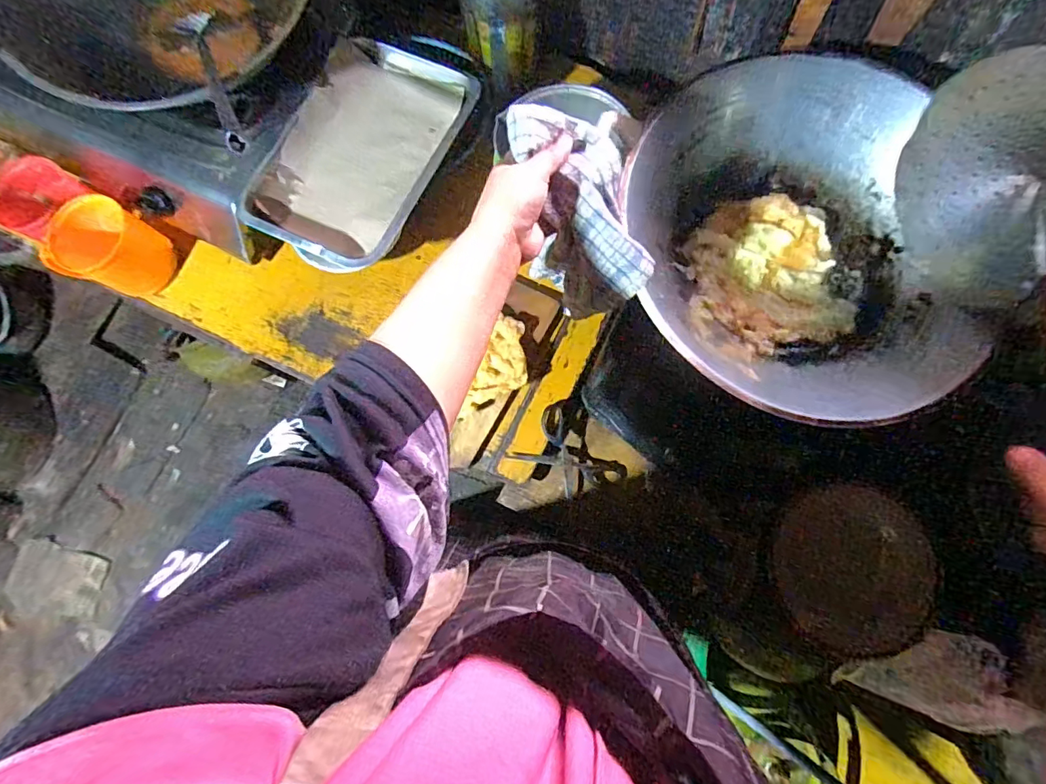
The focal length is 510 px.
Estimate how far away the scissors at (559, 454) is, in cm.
67.3
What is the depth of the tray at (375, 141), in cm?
67.2
